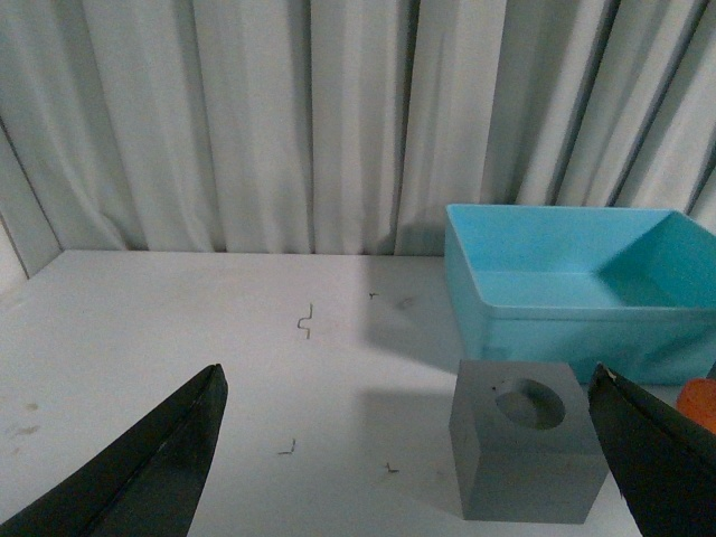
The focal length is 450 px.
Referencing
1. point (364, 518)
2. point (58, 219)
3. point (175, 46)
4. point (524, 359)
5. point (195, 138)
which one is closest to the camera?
point (364, 518)

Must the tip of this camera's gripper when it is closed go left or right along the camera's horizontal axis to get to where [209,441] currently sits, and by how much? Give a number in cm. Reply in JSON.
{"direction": "left", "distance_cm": 3.9}

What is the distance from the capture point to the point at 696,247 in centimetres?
55.6

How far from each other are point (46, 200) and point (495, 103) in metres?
0.63

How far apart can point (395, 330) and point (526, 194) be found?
0.27 m

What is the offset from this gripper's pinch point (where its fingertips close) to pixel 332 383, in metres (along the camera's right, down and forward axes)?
(-0.034, 0.089, 0.355)

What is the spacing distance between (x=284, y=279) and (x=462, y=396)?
0.34 meters

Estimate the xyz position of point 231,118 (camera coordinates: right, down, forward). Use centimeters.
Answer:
(-15.8, -19.6, 55.5)

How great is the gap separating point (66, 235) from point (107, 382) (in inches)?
12.98

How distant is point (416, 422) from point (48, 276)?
550mm

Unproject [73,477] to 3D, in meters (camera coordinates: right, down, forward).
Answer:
(-0.043, 0.030, 0.066)

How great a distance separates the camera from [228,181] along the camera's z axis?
609mm

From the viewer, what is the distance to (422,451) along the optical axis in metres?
0.39

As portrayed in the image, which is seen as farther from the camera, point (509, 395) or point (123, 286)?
point (123, 286)

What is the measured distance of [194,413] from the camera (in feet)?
0.27

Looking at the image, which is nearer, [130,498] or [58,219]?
[130,498]

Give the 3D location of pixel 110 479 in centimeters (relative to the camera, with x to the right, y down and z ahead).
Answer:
(-3.7, 3.0, 6.6)

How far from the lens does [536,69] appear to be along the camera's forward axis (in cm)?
53.5

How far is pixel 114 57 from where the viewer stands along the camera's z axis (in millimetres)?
509

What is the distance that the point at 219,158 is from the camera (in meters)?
0.59

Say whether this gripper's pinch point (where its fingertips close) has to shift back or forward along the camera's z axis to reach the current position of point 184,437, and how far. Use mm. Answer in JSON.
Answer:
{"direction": "back", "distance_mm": 22}

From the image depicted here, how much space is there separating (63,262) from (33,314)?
132 millimetres

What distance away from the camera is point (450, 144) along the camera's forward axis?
57.2 centimetres

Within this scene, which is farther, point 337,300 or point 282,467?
point 337,300

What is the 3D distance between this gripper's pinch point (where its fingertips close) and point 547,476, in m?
0.26

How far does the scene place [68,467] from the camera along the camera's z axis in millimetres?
371

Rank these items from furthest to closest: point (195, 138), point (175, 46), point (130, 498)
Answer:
point (195, 138), point (175, 46), point (130, 498)
